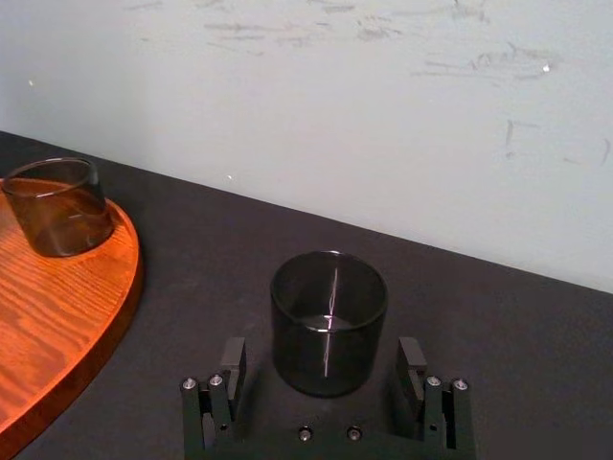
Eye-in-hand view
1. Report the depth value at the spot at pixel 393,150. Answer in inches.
~13.0 inches.
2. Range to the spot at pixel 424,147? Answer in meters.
~0.317 meters.
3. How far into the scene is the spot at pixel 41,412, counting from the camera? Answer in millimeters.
~195 millimeters.
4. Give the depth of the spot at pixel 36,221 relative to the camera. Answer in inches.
~11.3 inches.
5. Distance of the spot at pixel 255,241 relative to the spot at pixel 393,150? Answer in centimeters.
~14.8 centimeters.
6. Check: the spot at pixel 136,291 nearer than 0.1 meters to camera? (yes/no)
No.
